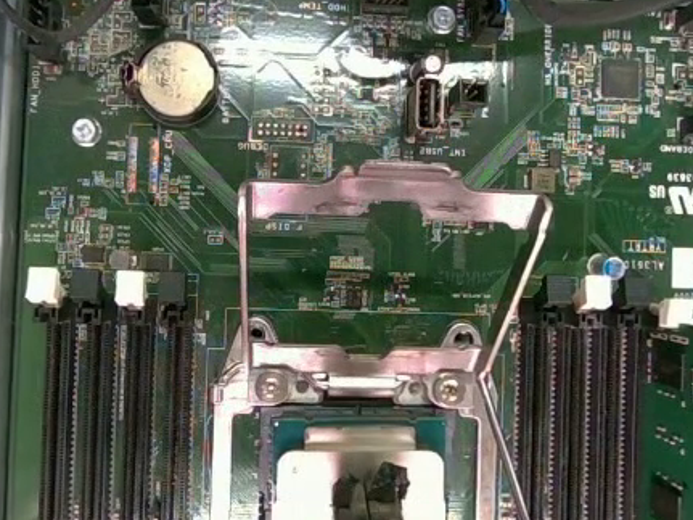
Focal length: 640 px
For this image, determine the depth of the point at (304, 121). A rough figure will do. I'd estimate 0.17 m.
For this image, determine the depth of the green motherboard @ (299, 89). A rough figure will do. I'd estimate 0.17 m.
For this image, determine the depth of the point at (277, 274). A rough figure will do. I'd estimate 0.17 m.
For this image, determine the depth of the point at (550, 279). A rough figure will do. I'd estimate 0.16 m.
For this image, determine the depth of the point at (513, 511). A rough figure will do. I'd estimate 0.18 m.
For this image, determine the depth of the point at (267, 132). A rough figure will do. I'd estimate 0.17 m.
